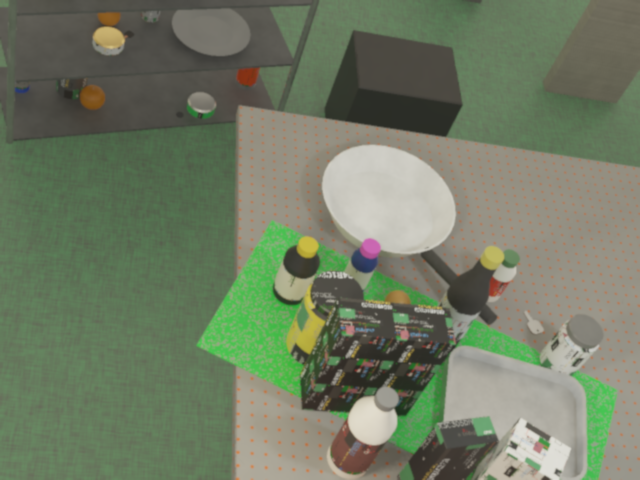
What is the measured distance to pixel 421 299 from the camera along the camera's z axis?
164.6 centimetres

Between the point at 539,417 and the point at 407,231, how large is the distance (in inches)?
15.32

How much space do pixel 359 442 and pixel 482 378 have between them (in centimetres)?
32.2

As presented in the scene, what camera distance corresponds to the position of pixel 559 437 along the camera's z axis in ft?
5.072

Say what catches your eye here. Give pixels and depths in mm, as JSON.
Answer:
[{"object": "bottle", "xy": [363, 434], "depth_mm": 1317}]

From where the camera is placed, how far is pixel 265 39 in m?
2.949

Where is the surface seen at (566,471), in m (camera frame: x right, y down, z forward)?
(0.376, 0.353, 1.511)

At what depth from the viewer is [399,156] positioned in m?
1.786

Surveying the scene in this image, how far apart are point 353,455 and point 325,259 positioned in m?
0.388

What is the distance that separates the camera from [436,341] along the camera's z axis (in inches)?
52.42

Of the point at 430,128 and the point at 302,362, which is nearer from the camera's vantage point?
the point at 302,362

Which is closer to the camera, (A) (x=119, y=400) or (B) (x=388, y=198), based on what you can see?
(B) (x=388, y=198)

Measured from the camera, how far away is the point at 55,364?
2395 millimetres

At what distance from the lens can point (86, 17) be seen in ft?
9.217

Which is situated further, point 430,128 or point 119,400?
point 430,128

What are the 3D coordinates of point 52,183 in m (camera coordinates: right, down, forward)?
(-0.734, -0.155, 2.721)

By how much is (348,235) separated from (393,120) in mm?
1288

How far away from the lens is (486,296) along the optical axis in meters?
1.484
